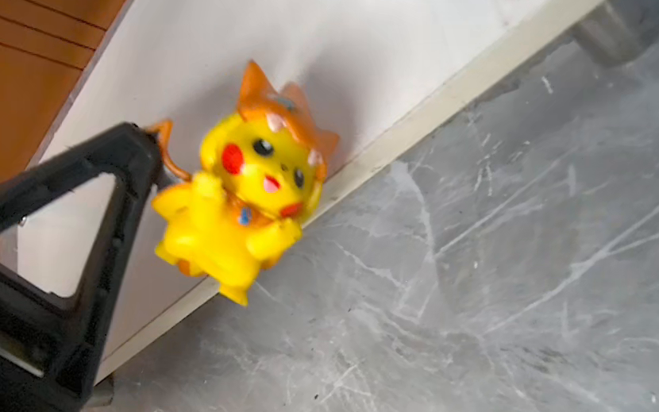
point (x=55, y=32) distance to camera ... 62.7 centimeters.
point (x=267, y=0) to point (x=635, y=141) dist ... 15.8 centimeters.
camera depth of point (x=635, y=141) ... 18.0 centimeters.
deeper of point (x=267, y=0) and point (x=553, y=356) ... Point (x=267, y=0).
